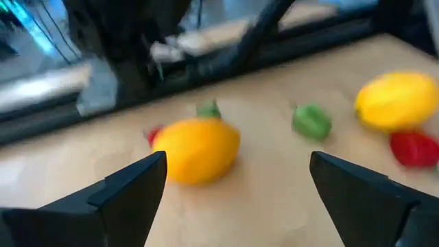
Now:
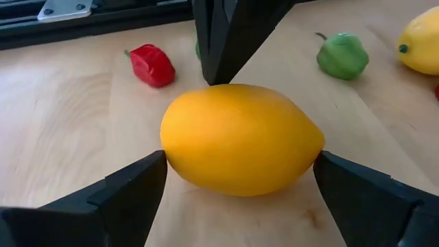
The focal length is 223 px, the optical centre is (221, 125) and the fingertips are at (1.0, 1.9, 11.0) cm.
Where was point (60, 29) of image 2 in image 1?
[93, 116]
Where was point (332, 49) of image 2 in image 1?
[301, 117]
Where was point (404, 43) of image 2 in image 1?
[357, 108]
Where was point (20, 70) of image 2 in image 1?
[67, 151]
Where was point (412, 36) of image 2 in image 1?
[363, 102]
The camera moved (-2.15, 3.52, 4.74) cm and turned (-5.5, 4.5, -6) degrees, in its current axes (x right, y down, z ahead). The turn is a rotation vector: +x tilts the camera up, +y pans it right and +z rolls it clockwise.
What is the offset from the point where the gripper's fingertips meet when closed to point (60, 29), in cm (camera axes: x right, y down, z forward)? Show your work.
In image 1: (93, 116)
Lens distortion: small
Without the rotation = (93, 116) rotated by (5.5, -4.5, 6) degrees = (70, 78)
Disparity in y = 78 - 29 = 49 px
Pixels from centre = 78 - 125 = -47 px
Depth = (focal length * move down - pixels from centre * move ahead) / disparity = (223 * 3.52 - (-47) * 4.74) / 49 = (784.96 - (-222.78)) / 49 = 1007.74 / 49 = 20.6 cm
Right of the camera ≈ -15.1 cm
Down from the camera ≈ -9.0 cm
Offset = (right, down, depth) - fingertips = (-15.1, -9.0, 20.6) - (1.0, 1.9, 11.0) = (-16.1, -10.9, 9.6) cm
Between the fingers? no
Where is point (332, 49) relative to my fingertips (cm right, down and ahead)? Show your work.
In image 1: (301, 117)
Lens distortion: small
Without the rotation = (301, 117) rotated by (5.5, -4.5, 6) degrees = (284, 103)
Disparity in y = 103 - 49 = 54 px
Pixels from centre = 103 - 125 = -22 px
Depth = (focal length * move down - pixels from centre * move ahead) / disparity = (223 * 3.52 - (-22) * 4.74) / 54 = (784.96 - (-104.28)) / 54 = 889.24 / 54 = 16.5 cm
Right of the camera = (x - centre x) * depth / focal length = (332 - 221) * 16.5 / 223 = 8.2 cm
Down from the camera = (y - centre y) * depth / focal length = (49 - 125) * 16.5 / 223 = -5.6 cm
Offset = (right, down, depth) - fingertips = (8.2, -5.6, 16.5) - (1.0, 1.9, 11.0) = (7.2, -7.5, 5.5) cm
Between the fingers? no
